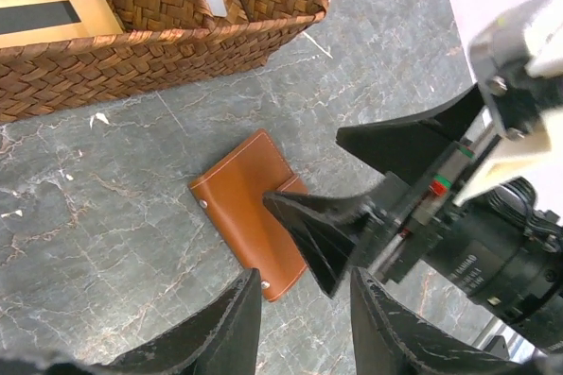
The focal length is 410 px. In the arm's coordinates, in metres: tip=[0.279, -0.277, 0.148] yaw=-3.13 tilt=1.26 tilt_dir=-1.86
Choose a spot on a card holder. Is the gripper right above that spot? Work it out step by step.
Card holder: at (252, 173)
Where the gripper would land: (154, 302)
Gap right in the image ≈ 0.053 m
Gap up in the image ≈ 0.090 m
Image right, in the arm's axes = (cos(yaw), sin(yaw)) = (cos(-3.13), sin(-3.13)) = (-1.000, -0.012)
Image up, in the arm's axes = (-sin(yaw), cos(yaw)) = (0.012, -1.000)
Move = gap right · image right + gap up · image up = 0.053 · (-1.000, -0.012) + 0.090 · (0.012, -1.000) = (-0.052, -0.091) m
Goal = tip + move = (0.279, -0.277) + (-0.052, -0.091) = (0.227, -0.368) m
Distance to move = √((-0.052)² + (-0.091)²) = 0.105 m
Lined up (within 0.02 m)? 0.105 ≥ 0.02, so no
